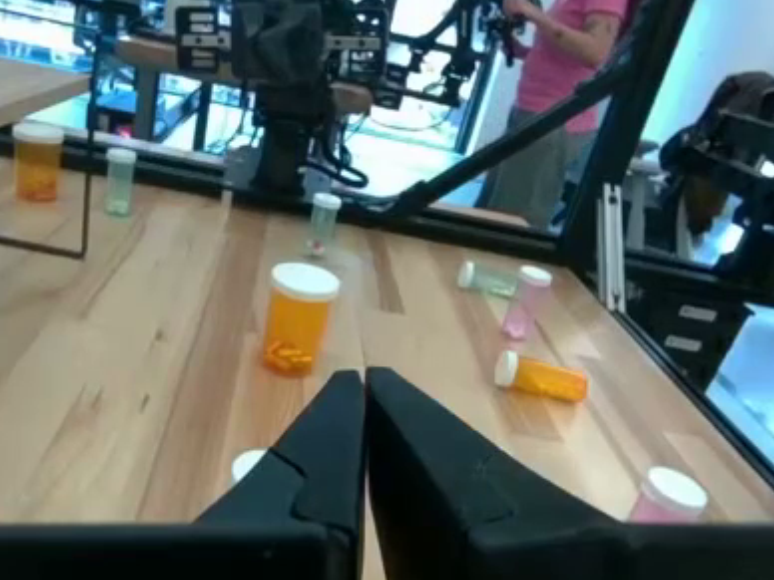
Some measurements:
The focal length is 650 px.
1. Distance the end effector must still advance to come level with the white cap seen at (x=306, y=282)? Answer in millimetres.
297 millimetres
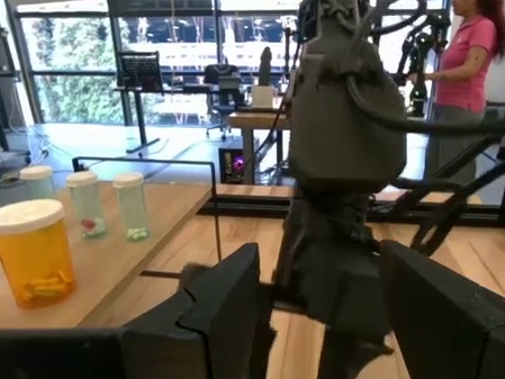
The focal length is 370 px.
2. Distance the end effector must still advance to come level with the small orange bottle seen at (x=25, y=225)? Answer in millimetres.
113 millimetres
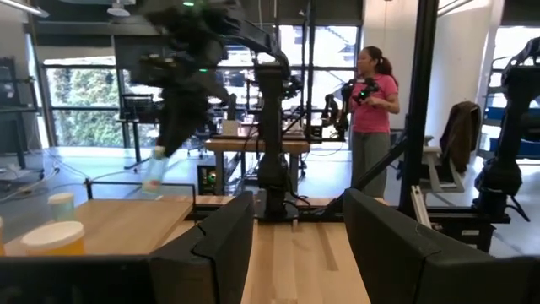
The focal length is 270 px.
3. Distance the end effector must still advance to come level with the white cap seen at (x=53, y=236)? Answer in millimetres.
108 millimetres
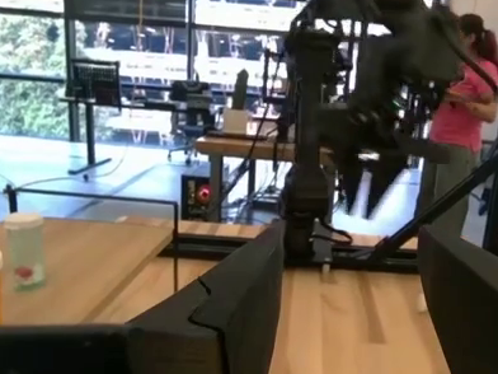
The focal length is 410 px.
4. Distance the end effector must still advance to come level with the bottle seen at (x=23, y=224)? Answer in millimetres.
197 millimetres
